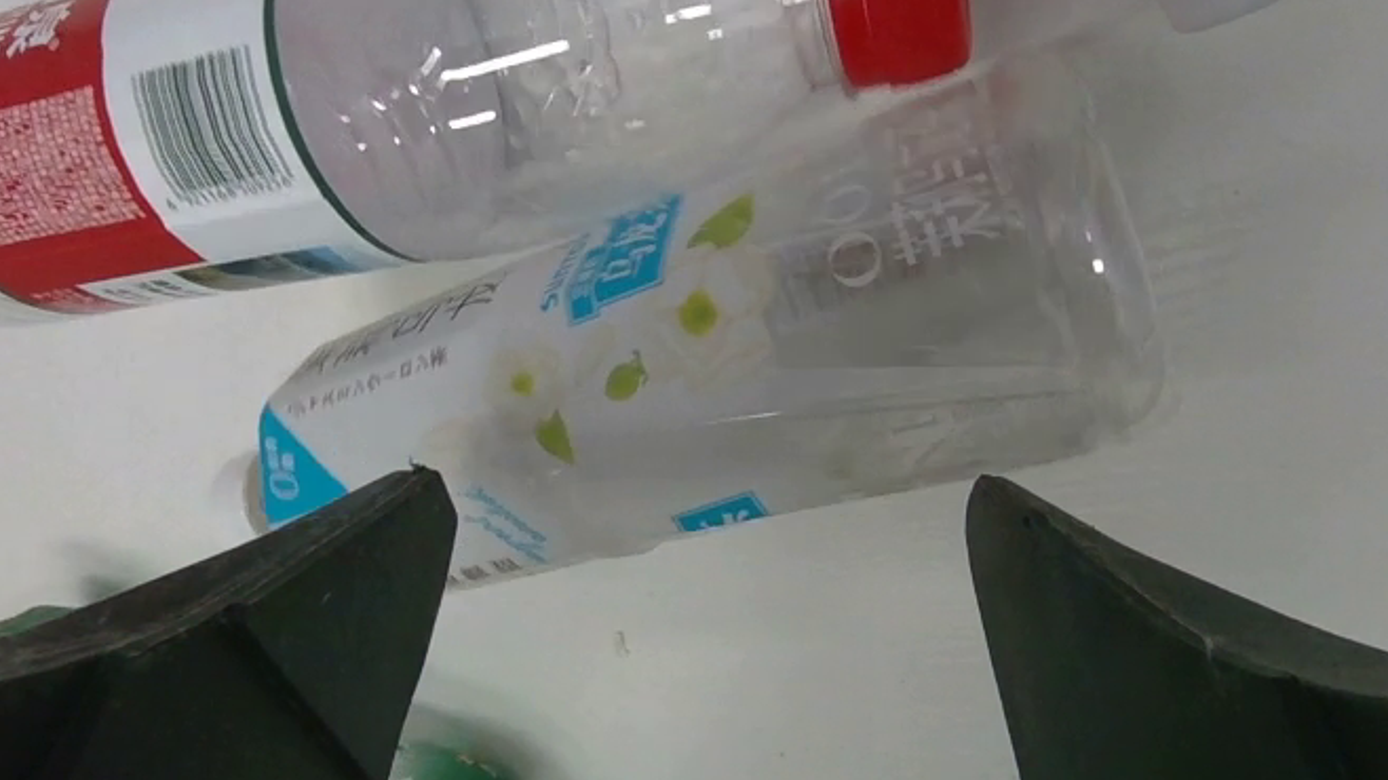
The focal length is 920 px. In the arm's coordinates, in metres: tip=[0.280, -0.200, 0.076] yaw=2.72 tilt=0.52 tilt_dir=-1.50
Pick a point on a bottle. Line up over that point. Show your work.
Bottle: at (855, 327)
Spot straight below the gripper: (707, 486)
Offset right in the picture: about 0.021 m
Offset up in the picture: about 0.028 m
Picture right, in the arm's axes = (cos(yaw), sin(yaw)) = (cos(2.72), sin(2.72)) = (-0.912, 0.409)
Picture up, in the arm's axes = (-sin(yaw), cos(yaw)) = (-0.409, -0.912)
Move = offset right * picture right + offset up * picture up = 0.021 * (-0.912, 0.409) + 0.028 * (-0.409, -0.912) = (-0.031, -0.017) m
Target = tip + move = (0.280, -0.200) + (-0.031, -0.017) = (0.249, -0.217) m
Distance to move = sqrt((-0.031)^2 + (-0.017)^2) = 0.035 m
Lined up to begin with (within 0.02 m)? 0.035 >= 0.02, so no
